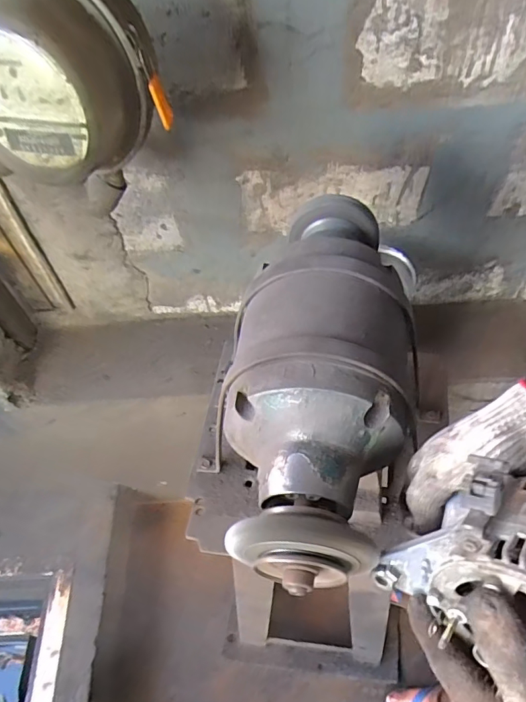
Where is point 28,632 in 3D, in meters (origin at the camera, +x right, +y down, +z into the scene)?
(-0.632, 0.762, 1.190)

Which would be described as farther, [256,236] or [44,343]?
[44,343]

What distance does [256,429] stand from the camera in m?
0.38

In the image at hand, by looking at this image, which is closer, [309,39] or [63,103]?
[63,103]

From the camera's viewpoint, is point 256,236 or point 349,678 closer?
point 256,236

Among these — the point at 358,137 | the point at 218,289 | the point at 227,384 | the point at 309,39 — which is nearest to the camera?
the point at 227,384

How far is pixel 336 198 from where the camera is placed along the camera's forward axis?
0.54m

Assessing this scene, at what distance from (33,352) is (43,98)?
66.7 cm

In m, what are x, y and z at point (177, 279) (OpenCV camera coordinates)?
(-0.162, -0.122, 0.981)

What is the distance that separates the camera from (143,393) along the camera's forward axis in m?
0.98

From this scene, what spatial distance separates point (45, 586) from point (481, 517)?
1.20 m

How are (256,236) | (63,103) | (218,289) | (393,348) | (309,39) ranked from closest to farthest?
(63,103)
(393,348)
(309,39)
(256,236)
(218,289)

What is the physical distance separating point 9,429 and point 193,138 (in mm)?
698

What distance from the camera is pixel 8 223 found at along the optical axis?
0.86 m

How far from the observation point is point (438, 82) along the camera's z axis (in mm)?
731

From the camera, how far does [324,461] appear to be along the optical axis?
1.169ft

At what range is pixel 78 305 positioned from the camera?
3.326 ft

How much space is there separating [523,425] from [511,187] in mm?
663

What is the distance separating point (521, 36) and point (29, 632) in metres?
1.58

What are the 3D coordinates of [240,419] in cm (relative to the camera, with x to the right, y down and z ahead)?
(-1.7, 6.1, 39.0)

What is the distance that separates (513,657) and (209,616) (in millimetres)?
1100

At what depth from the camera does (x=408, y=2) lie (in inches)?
26.26

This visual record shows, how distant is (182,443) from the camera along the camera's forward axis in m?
1.12
